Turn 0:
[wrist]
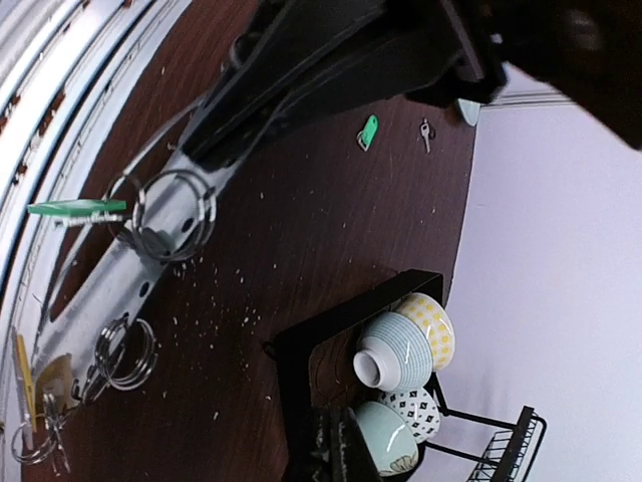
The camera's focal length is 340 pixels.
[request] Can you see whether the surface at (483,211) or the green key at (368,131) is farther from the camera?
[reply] surface at (483,211)
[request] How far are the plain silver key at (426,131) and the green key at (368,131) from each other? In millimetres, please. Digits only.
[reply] 197
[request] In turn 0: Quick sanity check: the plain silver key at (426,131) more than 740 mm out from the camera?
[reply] No.
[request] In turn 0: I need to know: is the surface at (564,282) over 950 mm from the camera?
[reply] No.
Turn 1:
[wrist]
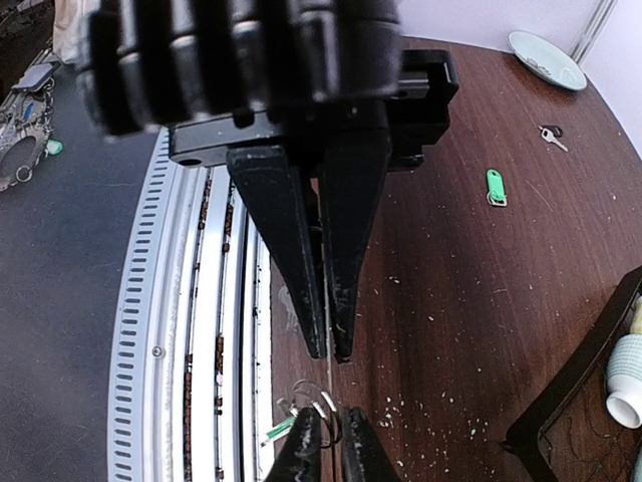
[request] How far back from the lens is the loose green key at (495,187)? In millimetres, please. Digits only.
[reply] 392
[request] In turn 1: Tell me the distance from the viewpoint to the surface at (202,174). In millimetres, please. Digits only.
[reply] 377
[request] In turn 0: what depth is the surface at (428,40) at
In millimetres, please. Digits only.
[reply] 82
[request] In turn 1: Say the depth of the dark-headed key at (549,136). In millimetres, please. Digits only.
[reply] 451
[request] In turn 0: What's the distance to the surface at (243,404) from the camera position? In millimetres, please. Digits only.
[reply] 320
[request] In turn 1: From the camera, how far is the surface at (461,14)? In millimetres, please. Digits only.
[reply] 565
